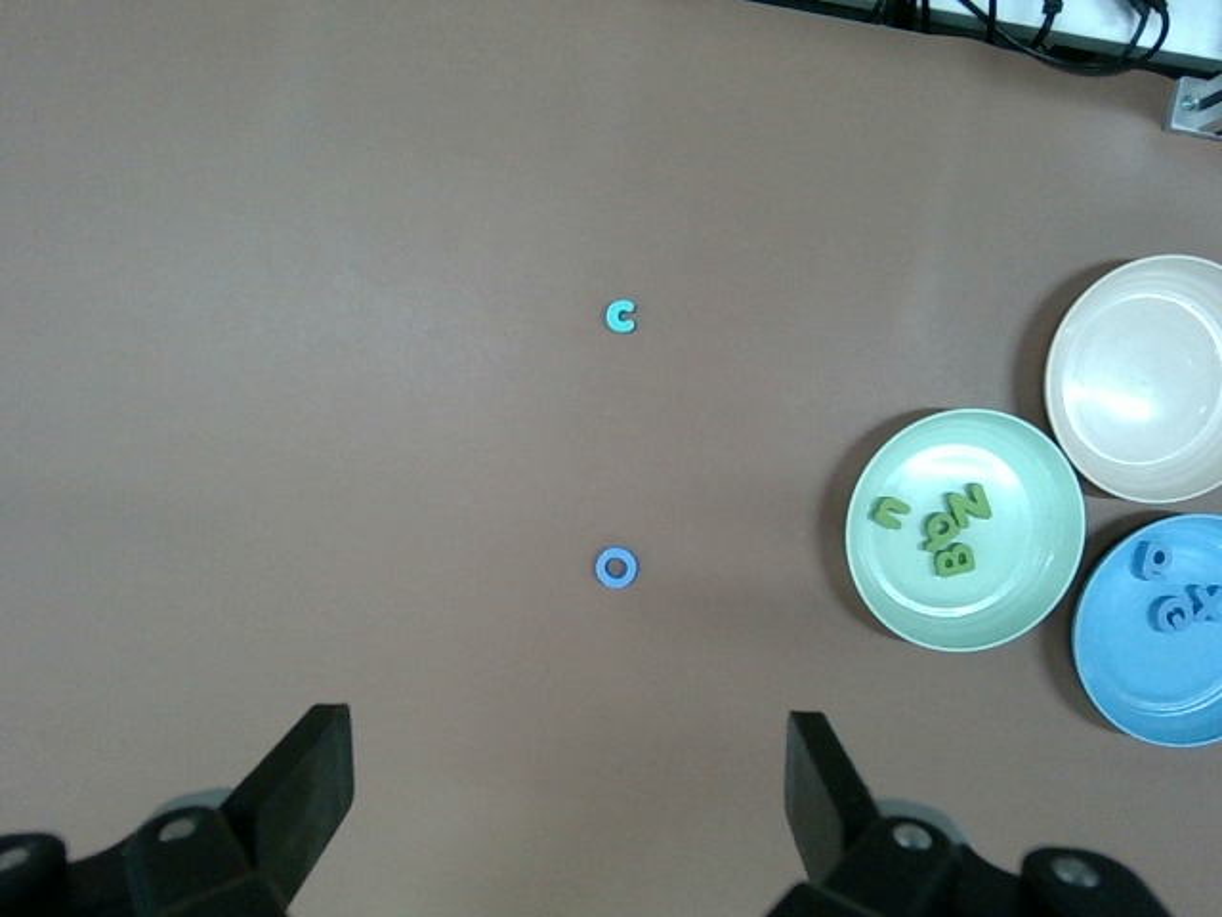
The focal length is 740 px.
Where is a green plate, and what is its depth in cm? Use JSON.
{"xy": [965, 530], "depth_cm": 60.9}
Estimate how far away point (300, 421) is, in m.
0.587
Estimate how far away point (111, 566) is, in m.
0.590
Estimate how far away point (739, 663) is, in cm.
61.8
